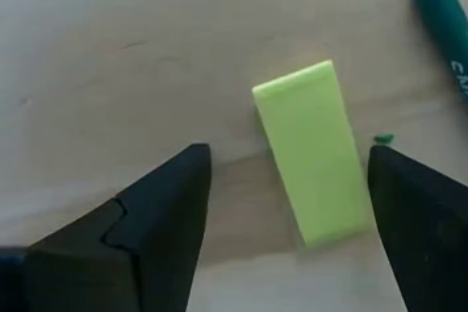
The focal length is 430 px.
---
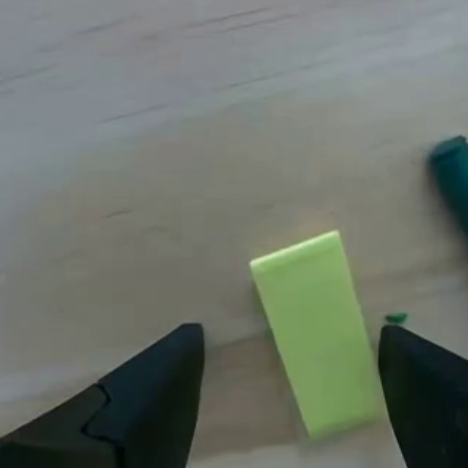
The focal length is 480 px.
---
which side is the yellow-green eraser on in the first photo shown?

right

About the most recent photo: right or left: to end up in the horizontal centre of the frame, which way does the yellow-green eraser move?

left

